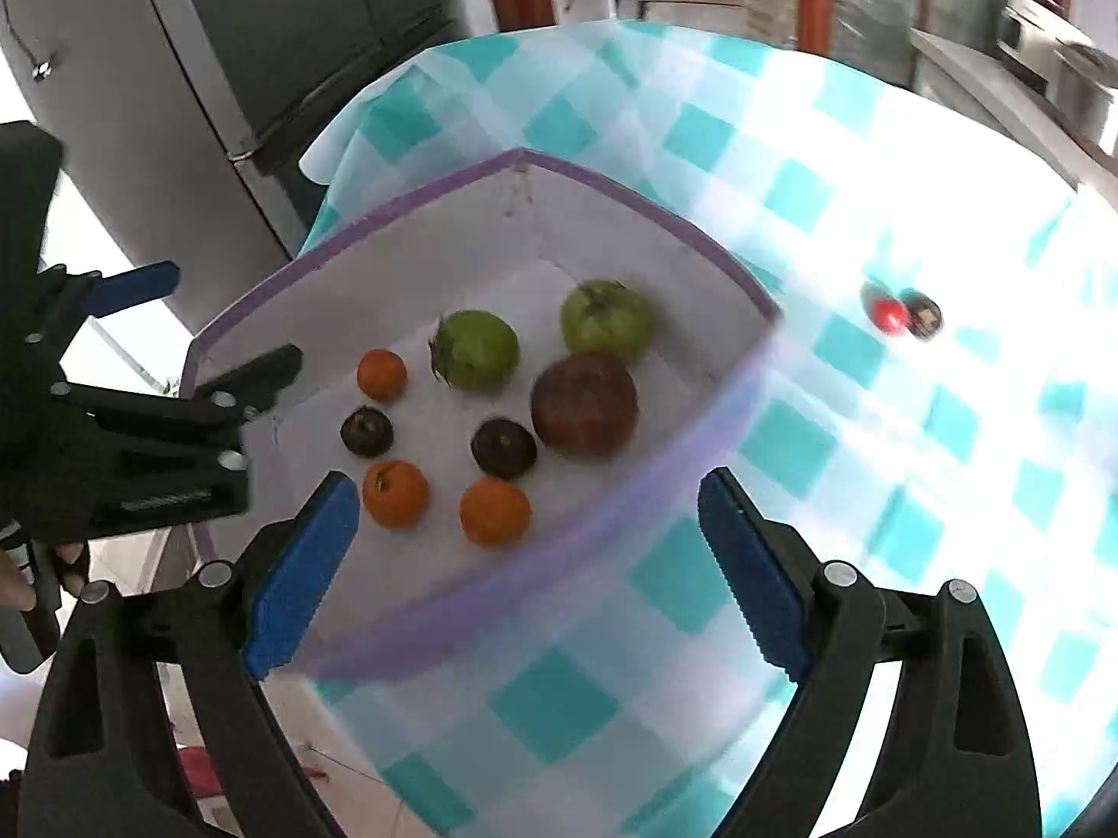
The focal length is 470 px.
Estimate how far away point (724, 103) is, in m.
0.386
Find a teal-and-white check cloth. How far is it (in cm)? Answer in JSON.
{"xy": [564, 687], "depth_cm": 22.2}
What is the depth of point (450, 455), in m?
0.325
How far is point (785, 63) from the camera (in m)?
0.332
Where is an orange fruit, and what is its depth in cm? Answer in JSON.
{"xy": [495, 512], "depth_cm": 26.3}
